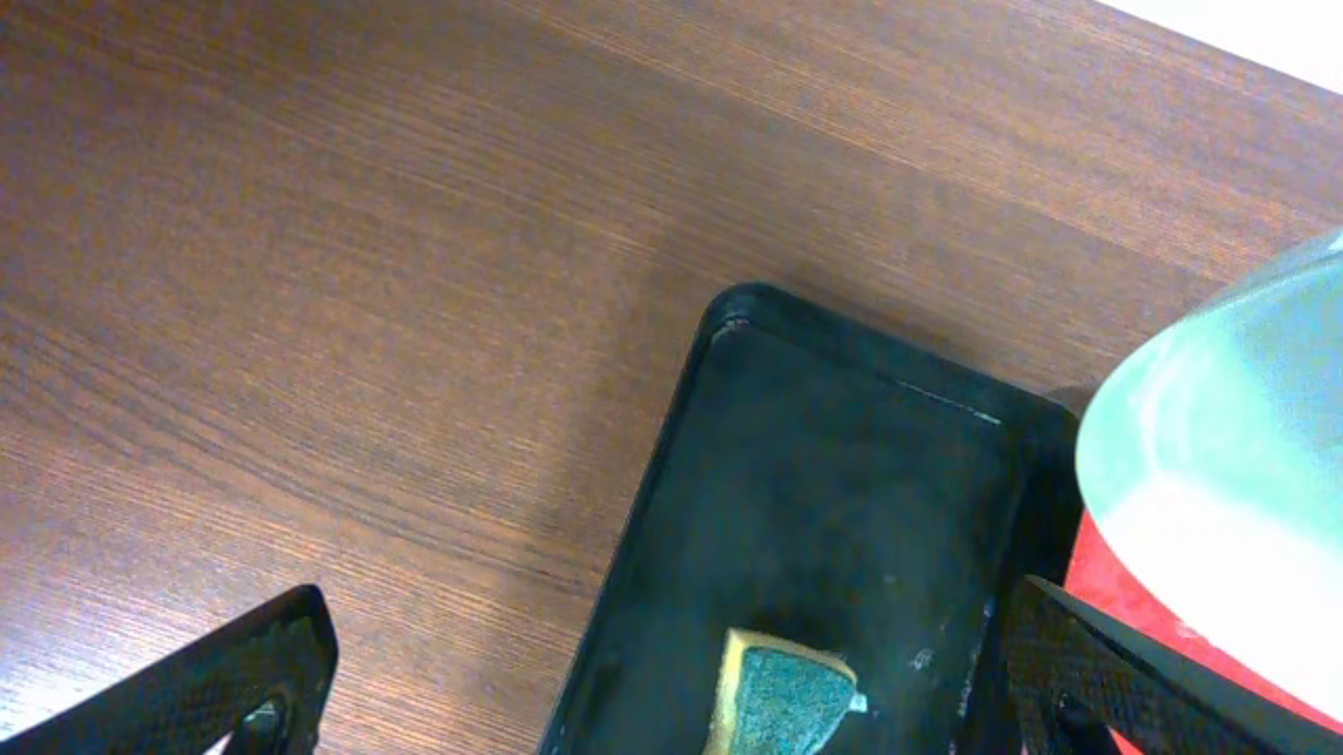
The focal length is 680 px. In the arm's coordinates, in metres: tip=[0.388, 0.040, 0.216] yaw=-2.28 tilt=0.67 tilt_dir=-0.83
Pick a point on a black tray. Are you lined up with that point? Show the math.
Black tray: pixel (855, 502)
Spot straight below the gripper: (624, 554)
Gap right in the image ≈ 0.111 m
Gap up in the image ≈ 0.024 m
Image right, in the arm's axes = (cos(yaw), sin(yaw)) = (cos(-2.28), sin(-2.28)) = (-0.651, -0.759)
Image up, in the arm's axes = (-sin(yaw), cos(yaw)) = (0.759, -0.651)
Move = gap right * image right + gap up * image up = 0.111 * (-0.651, -0.759) + 0.024 * (0.759, -0.651) = (-0.054, -0.100) m
New position = tip + move = (0.388, 0.040) + (-0.054, -0.100) = (0.334, -0.060) m
Distance to move = sqrt((-0.054)^2 + (-0.100)^2) = 0.114 m
Lined up (within 0.02 m)? 0.114 >= 0.02, so no
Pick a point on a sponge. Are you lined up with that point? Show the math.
Sponge: pixel (790, 695)
Spot straight below the gripper: (624, 554)
Gap right in the image ≈ 0.069 m
Gap up in the image ≈ -0.056 m
Image right, in the arm's axes = (cos(yaw), sin(yaw)) = (cos(-2.28), sin(-2.28)) = (-0.651, -0.759)
Image up, in the arm's axes = (-sin(yaw), cos(yaw)) = (0.759, -0.651)
Move = gap right * image right + gap up * image up = 0.069 * (-0.651, -0.759) + (-0.056) * (0.759, -0.651) = (-0.087, -0.016) m
New position = tip + move = (0.388, 0.040) + (-0.087, -0.016) = (0.301, 0.024) m
Distance to move = sqrt((-0.087)^2 + (-0.016)^2) = 0.088 m
Lined up (within 0.02 m)? 0.088 >= 0.02, so no
